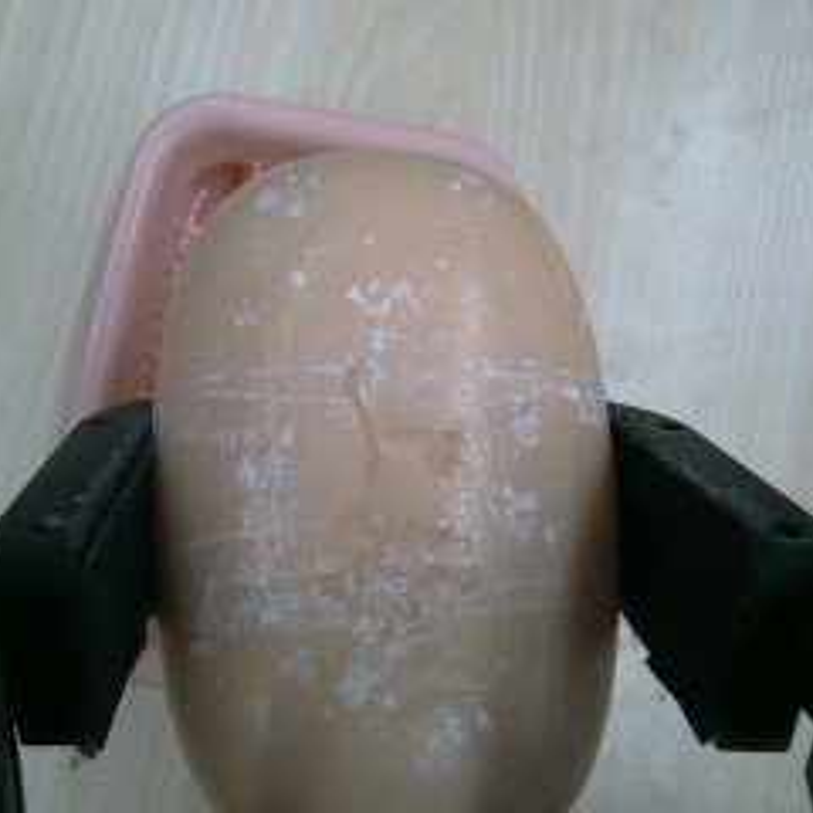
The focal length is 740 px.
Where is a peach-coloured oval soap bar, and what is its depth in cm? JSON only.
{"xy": [387, 486], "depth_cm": 7.3}
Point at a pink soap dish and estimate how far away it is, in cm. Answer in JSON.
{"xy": [225, 137], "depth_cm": 15.9}
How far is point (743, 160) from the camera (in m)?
0.181
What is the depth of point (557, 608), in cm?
7.6
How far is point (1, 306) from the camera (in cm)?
18.5
